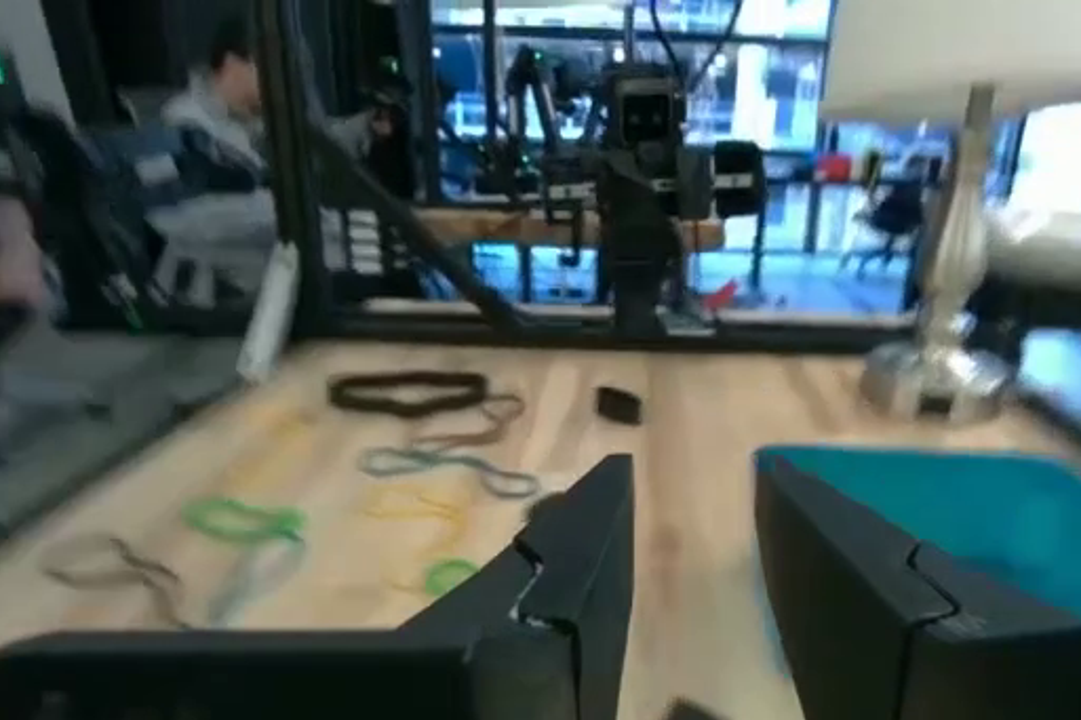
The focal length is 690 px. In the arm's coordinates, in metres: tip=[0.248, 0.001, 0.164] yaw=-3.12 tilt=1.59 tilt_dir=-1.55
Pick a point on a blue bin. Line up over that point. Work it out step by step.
Blue bin: at (1008, 508)
Going straight down, the gripper lands: below the image
Gap right in the image ≈ 0.196 m
Gap up in the image ≈ 0.258 m
Image right, in the arm's axes = (cos(yaw), sin(yaw)) = (cos(-3.12), sin(-3.12)) = (-1.000, -0.022)
Image up, in the arm's axes = (-sin(yaw), cos(yaw)) = (0.022, -1.000)
Move = gap right × image right + gap up × image up = 0.196 × (-1.000, -0.022) + 0.258 × (0.022, -1.000) = (-0.190, -0.262) m
New position = tip + move = (0.248, 0.001) + (-0.190, -0.262) = (0.058, -0.261) m
Length of the move = √((-0.190)² + (-0.262)²) = 0.324 m
Lined up to begin with (within 0.02 m)? 0.324 ≥ 0.02, so no
